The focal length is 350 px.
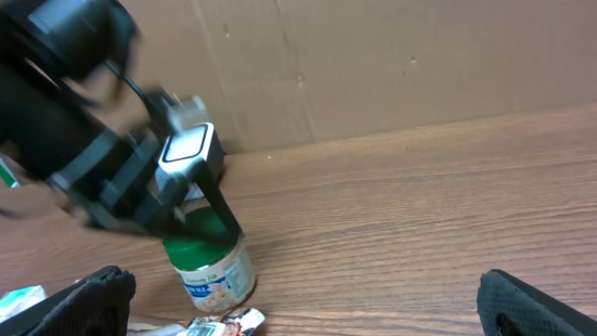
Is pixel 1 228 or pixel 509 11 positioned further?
pixel 1 228

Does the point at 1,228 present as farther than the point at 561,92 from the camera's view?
Yes

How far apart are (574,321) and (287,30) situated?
0.569 m

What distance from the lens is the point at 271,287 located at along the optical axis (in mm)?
359

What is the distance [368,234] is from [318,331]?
4.92 inches

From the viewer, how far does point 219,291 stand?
0.331 meters

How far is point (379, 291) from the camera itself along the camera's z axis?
0.318 meters

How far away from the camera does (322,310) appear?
31.7 cm

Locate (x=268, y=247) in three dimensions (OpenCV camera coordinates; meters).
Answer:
(-0.035, 0.093, 0.418)

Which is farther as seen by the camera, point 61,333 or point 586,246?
point 586,246

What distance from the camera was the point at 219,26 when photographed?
0.594 m

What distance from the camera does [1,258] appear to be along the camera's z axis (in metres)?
0.579

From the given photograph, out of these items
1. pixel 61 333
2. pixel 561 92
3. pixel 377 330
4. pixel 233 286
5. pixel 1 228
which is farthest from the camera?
pixel 1 228

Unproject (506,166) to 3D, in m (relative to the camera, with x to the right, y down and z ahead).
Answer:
(0.262, -0.002, 0.429)

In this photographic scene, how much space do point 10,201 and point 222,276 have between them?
30.30 inches

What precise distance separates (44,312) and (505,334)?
3.94 inches

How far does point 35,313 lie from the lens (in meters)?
0.070

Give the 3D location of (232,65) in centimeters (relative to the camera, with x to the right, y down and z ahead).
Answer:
(-11.7, -18.2, 62.4)

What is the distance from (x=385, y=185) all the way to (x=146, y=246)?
0.336 metres

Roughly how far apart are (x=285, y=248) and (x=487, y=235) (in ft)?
0.698

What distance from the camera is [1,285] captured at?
505 mm

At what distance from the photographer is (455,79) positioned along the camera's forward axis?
54.5cm

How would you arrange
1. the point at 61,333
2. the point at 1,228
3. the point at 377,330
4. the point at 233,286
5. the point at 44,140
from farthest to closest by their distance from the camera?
the point at 1,228, the point at 233,286, the point at 377,330, the point at 44,140, the point at 61,333
